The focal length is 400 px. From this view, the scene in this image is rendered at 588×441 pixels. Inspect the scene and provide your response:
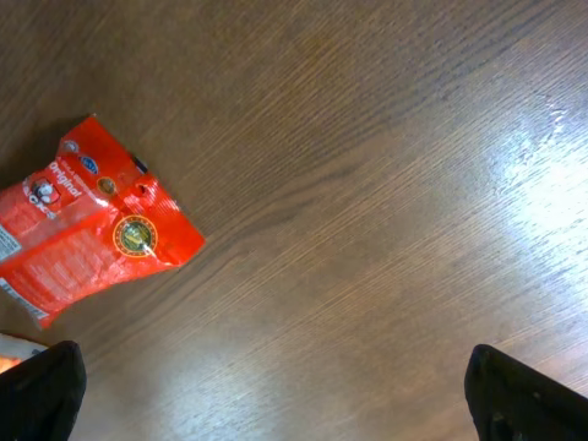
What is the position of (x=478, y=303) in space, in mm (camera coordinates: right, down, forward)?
(135, 61, 298)

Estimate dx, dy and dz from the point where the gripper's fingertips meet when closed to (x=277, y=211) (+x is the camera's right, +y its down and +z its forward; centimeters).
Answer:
(-0.7, -4.1, 18.1)

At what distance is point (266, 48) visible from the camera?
235mm

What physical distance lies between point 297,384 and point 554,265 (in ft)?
0.71

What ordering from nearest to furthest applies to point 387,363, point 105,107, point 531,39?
point 531,39 → point 105,107 → point 387,363

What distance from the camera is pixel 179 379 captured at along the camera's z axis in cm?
34.4

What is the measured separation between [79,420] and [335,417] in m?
0.25

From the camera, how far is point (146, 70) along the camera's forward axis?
243mm

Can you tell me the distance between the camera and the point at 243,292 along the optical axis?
0.998ft

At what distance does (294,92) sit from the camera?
9.61 inches

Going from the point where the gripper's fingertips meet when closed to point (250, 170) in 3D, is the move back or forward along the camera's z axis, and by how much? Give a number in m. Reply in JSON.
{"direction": "forward", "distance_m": 0.171}

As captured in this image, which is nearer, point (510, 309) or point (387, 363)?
point (510, 309)

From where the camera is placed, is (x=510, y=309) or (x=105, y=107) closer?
(x=105, y=107)

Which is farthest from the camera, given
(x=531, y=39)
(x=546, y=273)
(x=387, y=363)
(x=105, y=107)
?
(x=387, y=363)

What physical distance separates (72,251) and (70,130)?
8.2 centimetres

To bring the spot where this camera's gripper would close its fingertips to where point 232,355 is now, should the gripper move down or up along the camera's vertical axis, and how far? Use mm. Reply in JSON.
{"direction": "down", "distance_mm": 79}

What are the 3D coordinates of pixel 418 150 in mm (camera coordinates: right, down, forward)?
(78, -44, 255)

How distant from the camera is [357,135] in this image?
0.25 meters

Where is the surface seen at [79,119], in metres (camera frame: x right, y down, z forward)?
(-0.143, -0.067, 0.256)

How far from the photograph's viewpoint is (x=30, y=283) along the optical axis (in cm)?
26.8

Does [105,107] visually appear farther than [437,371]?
No

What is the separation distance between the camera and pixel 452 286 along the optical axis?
0.29 meters

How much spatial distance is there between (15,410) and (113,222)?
0.20 metres

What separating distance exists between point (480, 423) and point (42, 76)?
0.29 metres

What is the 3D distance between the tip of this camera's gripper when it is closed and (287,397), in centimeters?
27.8

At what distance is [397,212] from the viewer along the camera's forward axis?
27.2cm

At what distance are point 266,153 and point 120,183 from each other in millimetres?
96
